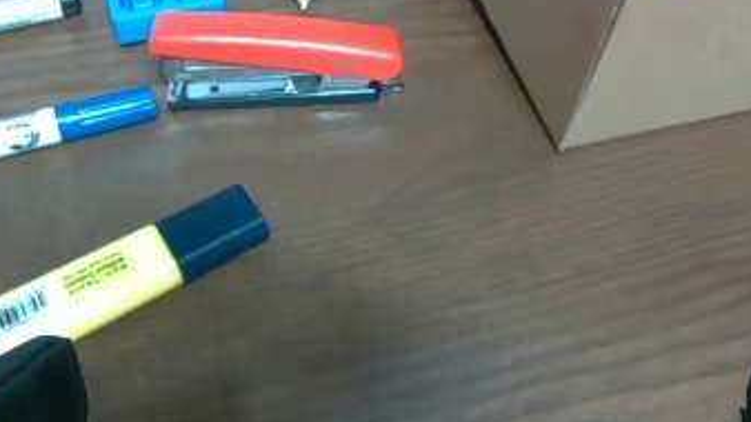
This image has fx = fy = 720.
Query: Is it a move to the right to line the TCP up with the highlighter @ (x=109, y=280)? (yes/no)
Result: no
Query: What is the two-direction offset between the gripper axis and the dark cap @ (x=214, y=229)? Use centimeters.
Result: left 6.8 cm, down 7.3 cm
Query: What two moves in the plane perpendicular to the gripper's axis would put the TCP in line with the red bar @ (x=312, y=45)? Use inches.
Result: left 1.6 in, down 1.2 in
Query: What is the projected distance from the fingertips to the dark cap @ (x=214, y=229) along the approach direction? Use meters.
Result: 0.139 m
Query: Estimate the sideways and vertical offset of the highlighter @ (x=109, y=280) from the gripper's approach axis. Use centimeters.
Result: left 9.8 cm, down 7.8 cm
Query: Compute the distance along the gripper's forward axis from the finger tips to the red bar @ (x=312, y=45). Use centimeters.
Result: 21.2 cm
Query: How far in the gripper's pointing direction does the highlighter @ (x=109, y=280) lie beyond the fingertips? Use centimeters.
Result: 11.8 cm
